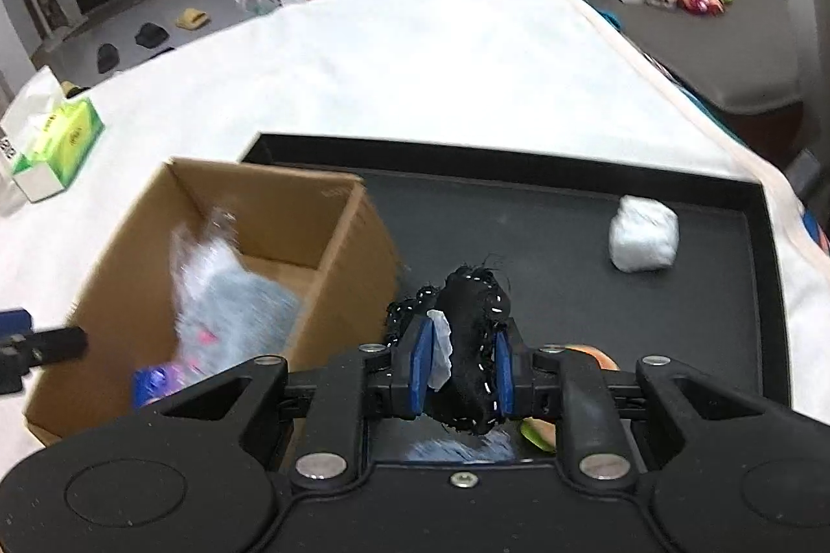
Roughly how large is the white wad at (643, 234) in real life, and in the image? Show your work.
Actual size ≈ 5.0 cm
Edges: (643, 197), (643, 272)
Size in the image = 272 - 197 = 75 px
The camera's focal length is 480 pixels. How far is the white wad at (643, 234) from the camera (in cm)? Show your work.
Depth = focal length * actual size / size in the image = 480 * 5.0 / 75 = 32.0 cm
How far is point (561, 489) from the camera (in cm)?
5.3
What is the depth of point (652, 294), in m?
0.300
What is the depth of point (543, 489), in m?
0.053
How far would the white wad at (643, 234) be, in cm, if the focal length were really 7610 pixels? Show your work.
Depth = focal length * actual size / size in the image = 7610 * 5.0 / 75 = 507.3 cm
